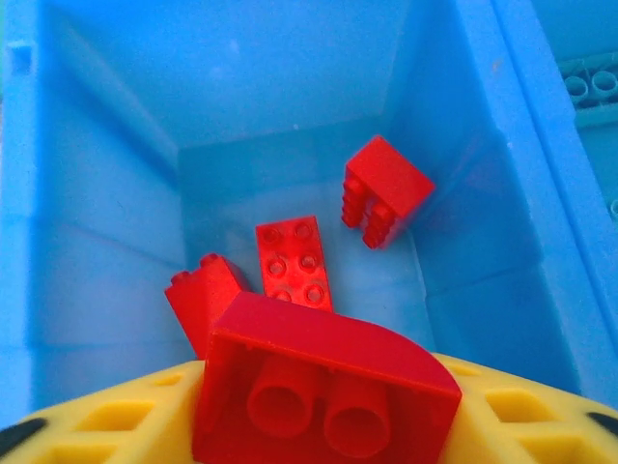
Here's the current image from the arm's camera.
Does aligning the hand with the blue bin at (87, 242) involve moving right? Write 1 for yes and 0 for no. 0
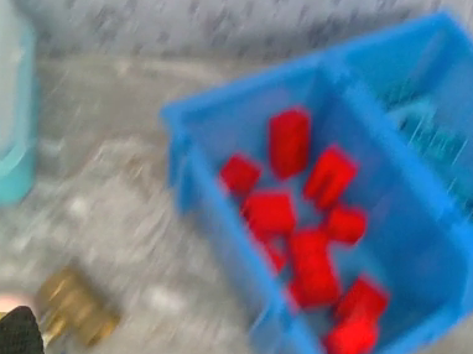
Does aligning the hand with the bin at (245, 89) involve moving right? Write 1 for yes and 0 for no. 0
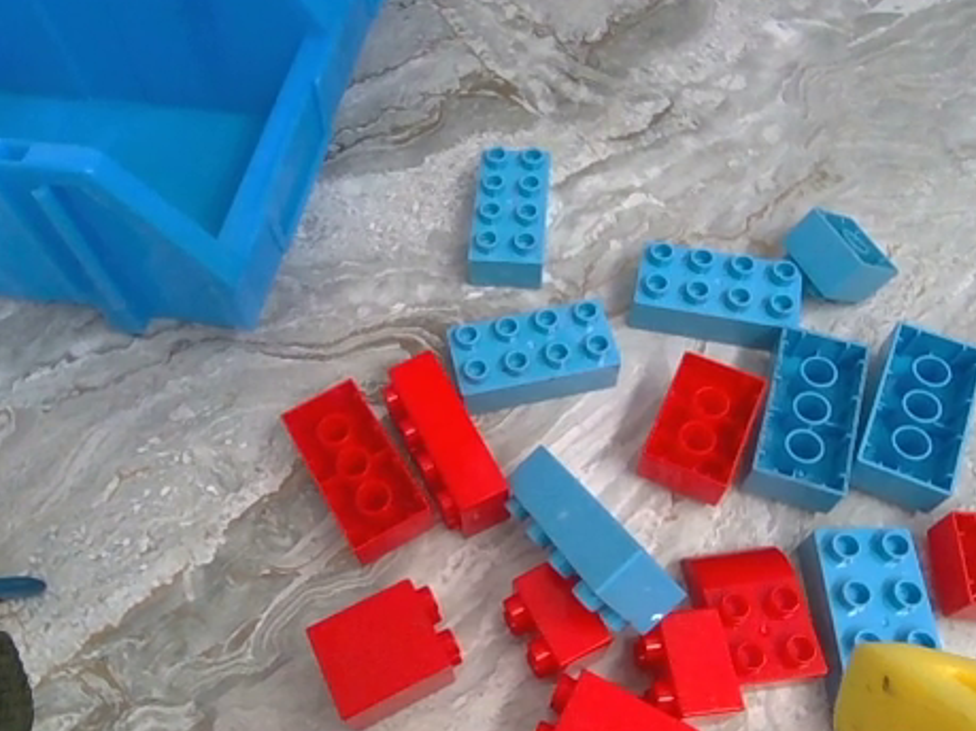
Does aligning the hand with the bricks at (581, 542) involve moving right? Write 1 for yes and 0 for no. 1
